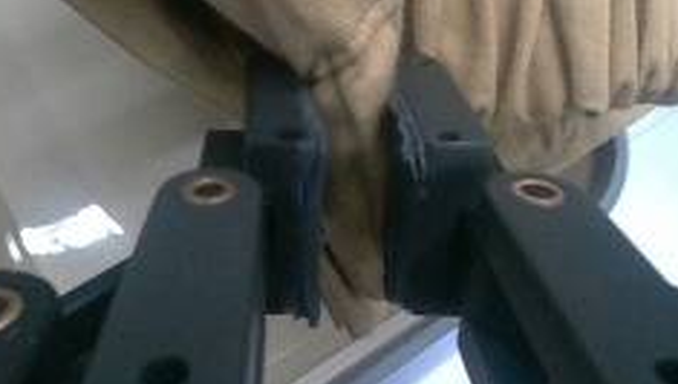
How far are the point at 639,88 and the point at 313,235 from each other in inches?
3.34

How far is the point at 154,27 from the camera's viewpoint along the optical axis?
10.7cm

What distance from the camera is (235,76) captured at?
11.4 cm

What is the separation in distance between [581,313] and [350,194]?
4.7 centimetres

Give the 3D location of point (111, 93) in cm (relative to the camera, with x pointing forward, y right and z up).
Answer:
(24.9, -9.3, 4.0)

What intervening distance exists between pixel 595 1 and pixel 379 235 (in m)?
0.06

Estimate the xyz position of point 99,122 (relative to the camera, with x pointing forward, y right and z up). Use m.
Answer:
(0.245, -0.096, 0.028)

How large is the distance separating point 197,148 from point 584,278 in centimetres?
21.0

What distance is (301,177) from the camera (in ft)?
0.26

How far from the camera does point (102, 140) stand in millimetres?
243

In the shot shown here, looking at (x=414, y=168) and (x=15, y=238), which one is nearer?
(x=414, y=168)

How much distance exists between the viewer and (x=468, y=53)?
11.1 centimetres

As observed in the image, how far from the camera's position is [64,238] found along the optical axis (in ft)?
0.76

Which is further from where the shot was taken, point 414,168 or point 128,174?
point 128,174

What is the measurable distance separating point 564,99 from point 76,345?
9.4cm

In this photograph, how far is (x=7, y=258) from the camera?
0.722 ft

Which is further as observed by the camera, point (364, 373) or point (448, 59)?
point (364, 373)

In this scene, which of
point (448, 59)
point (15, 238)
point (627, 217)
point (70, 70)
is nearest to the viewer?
point (448, 59)

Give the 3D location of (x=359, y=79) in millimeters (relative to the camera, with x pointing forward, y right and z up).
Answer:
(93, 3, 17)

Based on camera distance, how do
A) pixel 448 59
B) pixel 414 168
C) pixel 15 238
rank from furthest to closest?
1. pixel 15 238
2. pixel 448 59
3. pixel 414 168

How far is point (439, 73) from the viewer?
10.0 cm

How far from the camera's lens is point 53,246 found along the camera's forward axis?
0.748ft
